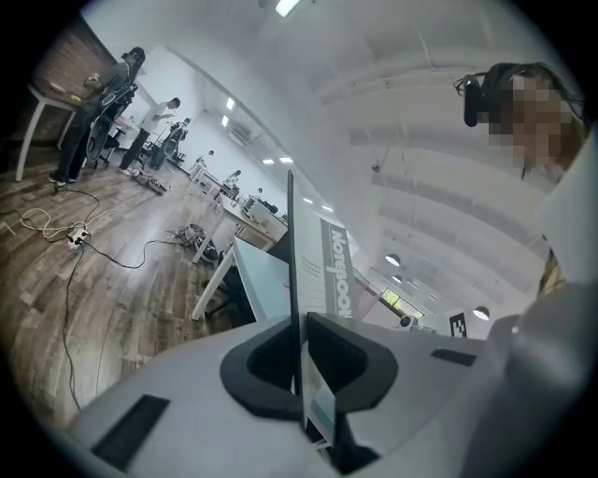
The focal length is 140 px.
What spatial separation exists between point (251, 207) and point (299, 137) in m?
1.81

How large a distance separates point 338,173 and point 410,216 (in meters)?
2.48

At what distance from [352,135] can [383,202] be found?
88.35 inches

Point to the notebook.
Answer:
(313, 272)

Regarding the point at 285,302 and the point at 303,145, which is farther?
the point at 303,145

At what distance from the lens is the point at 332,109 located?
7.686ft

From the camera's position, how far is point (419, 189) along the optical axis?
272.5 centimetres

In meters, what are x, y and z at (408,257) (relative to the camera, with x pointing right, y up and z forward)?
(4.240, -0.690, 4.804)

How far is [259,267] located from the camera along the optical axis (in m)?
0.69

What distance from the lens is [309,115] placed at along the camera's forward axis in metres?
2.27

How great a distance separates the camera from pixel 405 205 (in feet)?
11.20

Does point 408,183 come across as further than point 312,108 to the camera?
Yes

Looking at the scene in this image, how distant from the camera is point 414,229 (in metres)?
3.72

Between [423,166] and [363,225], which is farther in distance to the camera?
[363,225]

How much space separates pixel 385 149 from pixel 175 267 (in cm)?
382.3

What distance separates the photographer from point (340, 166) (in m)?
3.20

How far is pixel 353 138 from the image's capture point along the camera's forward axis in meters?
2.80

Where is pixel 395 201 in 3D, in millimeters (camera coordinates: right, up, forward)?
(2729, 1127, 3594)
